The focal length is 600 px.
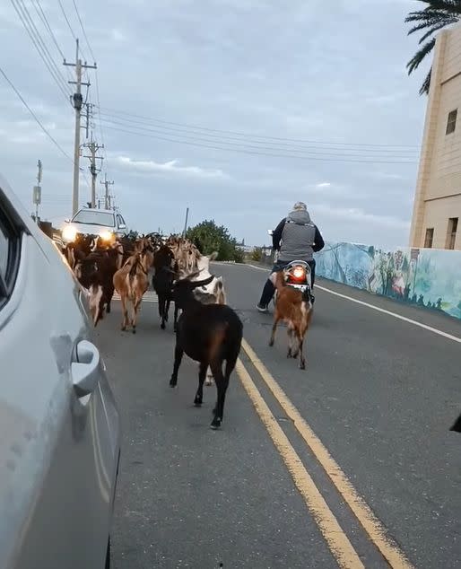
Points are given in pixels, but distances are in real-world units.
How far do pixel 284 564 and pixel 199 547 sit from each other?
18.7 inches

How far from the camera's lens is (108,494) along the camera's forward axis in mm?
1837

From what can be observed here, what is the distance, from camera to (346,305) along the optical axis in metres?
15.1

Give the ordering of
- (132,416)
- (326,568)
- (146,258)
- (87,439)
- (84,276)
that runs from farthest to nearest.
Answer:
(146,258), (84,276), (132,416), (326,568), (87,439)

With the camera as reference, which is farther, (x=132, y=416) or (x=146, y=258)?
(x=146, y=258)

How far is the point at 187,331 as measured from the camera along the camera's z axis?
214 inches

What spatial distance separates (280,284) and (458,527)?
6.07 metres

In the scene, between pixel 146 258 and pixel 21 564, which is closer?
pixel 21 564

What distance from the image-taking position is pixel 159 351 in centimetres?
809

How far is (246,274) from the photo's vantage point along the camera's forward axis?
77.5 ft

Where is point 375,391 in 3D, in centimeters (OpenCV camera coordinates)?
(162, 120, 669)

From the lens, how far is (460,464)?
4664 millimetres

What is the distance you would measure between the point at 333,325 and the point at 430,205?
838 inches

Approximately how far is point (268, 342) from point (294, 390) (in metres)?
2.68

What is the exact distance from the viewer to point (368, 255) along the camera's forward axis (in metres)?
22.0

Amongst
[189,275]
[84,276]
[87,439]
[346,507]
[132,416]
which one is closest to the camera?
[87,439]

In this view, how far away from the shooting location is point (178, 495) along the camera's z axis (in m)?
3.84

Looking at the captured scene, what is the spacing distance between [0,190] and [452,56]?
102 ft

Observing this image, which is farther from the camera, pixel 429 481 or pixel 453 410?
pixel 453 410

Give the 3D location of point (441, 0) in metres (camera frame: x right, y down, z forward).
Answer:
(9.91, -13.32, 28.05)

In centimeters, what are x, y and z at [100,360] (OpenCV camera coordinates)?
(-43, 25, 195)

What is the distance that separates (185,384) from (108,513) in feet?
15.3

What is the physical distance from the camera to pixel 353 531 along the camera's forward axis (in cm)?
350
